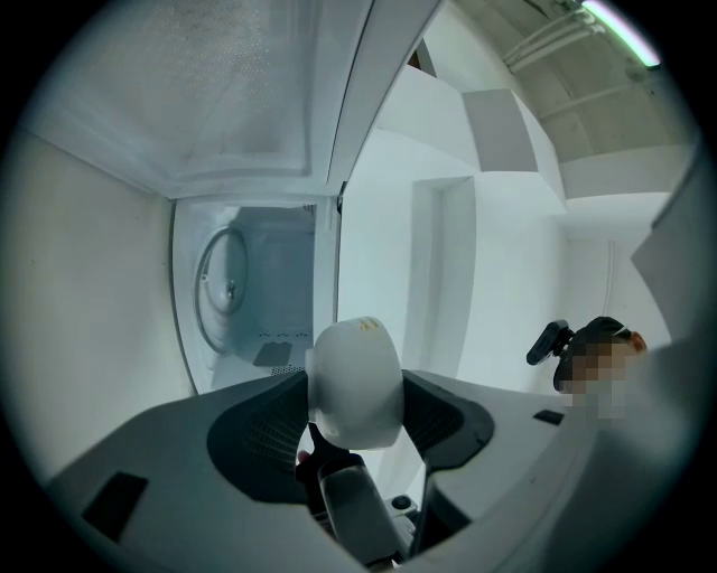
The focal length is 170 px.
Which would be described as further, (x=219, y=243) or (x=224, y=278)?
(x=224, y=278)

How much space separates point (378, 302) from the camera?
548 millimetres

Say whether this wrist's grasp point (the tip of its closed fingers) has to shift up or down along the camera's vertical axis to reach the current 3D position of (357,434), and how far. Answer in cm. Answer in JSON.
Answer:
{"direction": "down", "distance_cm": 4.0}

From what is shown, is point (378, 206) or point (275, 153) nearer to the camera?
point (275, 153)

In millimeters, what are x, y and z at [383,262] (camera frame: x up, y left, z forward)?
(77, -82, 533)

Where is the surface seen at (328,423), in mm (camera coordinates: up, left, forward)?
(-88, 19, 90)

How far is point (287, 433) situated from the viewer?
74 mm

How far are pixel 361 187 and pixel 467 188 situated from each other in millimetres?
353

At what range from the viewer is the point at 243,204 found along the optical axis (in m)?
0.180

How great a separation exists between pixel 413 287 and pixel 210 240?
573 mm

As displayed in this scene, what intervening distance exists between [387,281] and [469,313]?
29.3 centimetres

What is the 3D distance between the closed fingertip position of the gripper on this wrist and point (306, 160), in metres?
0.168

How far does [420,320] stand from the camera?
615 millimetres

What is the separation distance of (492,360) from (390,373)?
0.794m

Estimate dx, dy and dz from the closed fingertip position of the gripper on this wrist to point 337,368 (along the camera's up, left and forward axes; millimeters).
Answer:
(4, 20, -16)

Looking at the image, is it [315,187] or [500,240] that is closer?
[315,187]

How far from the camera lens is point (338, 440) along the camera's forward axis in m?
0.088

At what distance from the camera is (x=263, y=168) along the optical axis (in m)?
0.128

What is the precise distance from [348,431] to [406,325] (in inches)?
21.48

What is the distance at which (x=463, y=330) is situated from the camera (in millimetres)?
504

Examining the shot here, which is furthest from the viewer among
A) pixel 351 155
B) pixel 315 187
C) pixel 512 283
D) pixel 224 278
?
pixel 512 283

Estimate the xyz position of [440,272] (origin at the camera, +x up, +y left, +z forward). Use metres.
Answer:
(0.053, -0.317, 0.607)

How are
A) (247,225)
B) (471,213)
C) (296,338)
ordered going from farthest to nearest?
(471,213), (296,338), (247,225)

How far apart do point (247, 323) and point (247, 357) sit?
10.9 cm

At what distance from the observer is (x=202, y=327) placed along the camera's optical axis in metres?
0.189

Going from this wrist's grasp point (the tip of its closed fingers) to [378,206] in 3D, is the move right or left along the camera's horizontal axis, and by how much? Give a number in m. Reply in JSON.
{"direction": "right", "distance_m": 0.055}

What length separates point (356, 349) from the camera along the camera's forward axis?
98 millimetres
